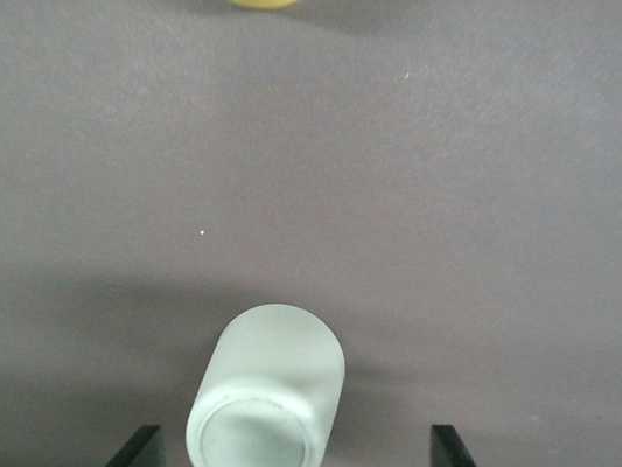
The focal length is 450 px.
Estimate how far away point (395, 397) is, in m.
0.265
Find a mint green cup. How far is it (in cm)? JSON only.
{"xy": [268, 402], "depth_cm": 16.2}
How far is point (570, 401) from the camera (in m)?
0.263
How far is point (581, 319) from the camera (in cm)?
25.4
